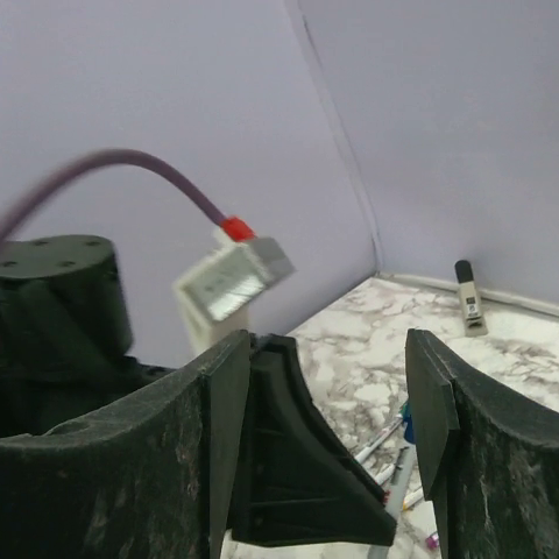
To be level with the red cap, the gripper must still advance 9.9 cm.
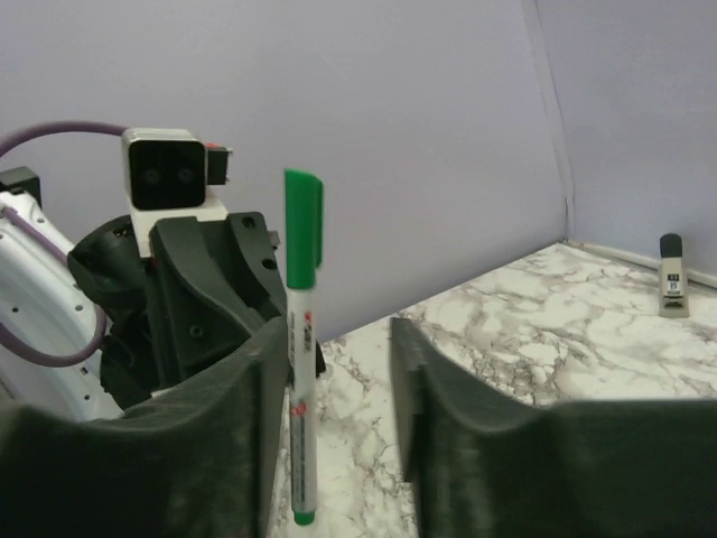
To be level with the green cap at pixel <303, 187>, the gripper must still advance 3.7 cm.
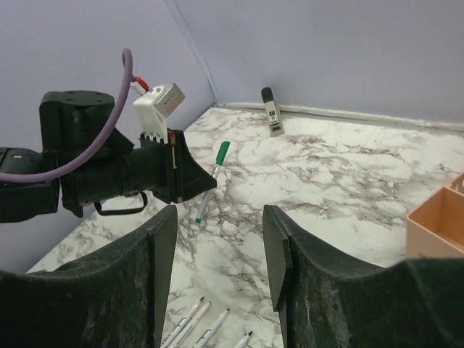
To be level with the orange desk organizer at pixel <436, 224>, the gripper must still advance 9.8 cm.
